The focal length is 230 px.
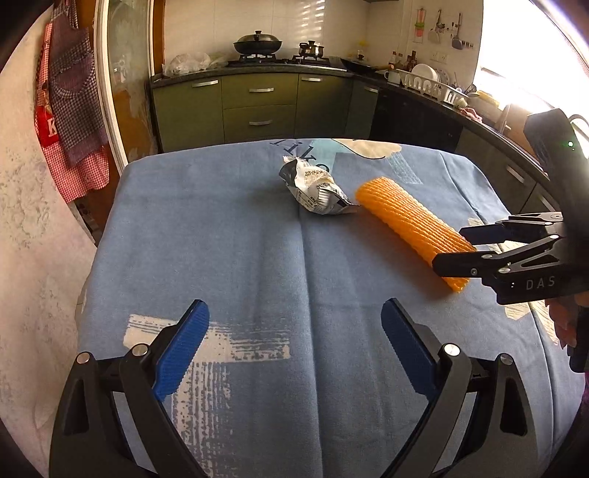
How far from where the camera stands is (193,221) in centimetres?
19.5

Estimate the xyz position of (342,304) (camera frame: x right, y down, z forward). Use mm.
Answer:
(35, 44, 154)

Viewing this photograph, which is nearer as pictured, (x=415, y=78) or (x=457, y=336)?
(x=457, y=336)

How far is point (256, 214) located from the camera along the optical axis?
20.7 centimetres

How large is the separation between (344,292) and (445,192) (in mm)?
255

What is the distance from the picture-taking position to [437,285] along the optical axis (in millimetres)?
167

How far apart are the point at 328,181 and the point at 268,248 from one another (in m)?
0.091

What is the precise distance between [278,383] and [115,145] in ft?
2.707

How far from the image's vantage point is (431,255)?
16.8cm

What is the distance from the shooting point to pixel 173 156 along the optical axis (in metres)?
0.257

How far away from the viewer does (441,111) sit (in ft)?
2.407

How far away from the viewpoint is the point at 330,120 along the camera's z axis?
140.5 centimetres

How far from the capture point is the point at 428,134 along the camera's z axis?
85.9cm

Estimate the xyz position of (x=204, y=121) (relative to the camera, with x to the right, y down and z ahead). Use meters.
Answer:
(-0.517, -0.715, 1.136)

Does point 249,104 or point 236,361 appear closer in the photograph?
point 236,361

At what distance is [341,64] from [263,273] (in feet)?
5.946

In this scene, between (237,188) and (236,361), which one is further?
(237,188)

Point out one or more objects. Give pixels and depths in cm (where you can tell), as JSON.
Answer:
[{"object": "sleeve", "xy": [409, 221], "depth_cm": 18.4}, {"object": "checked apron", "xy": [74, 110]}]
